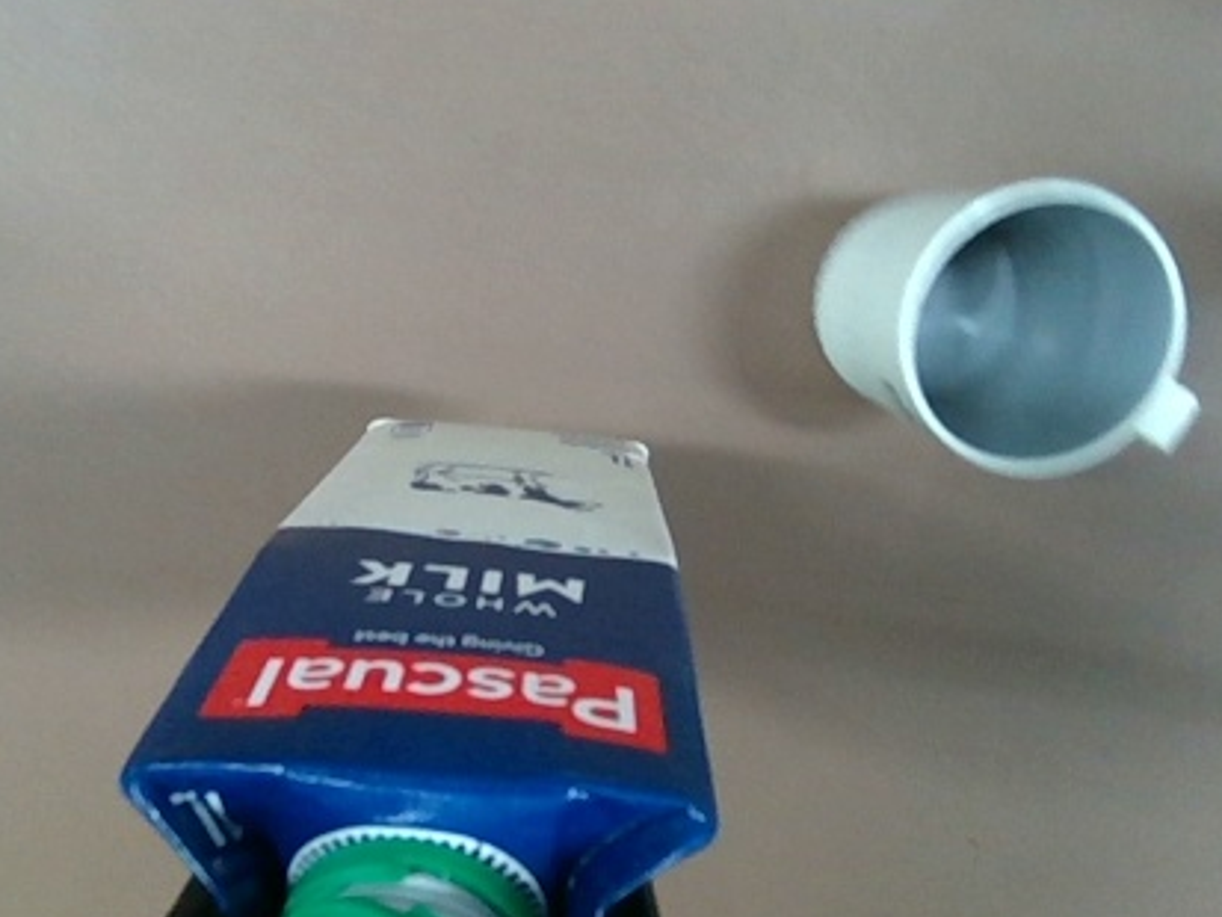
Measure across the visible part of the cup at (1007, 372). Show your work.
Physical span ~ 8.1 cm
Edge pixels: (985, 195), (1021, 473)
Apparent span = sqrt((1021 - 985)**2 + (473 - 195)**2) = 280 px
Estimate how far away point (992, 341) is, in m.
0.412
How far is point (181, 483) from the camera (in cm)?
42.4
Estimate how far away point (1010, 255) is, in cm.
40.3
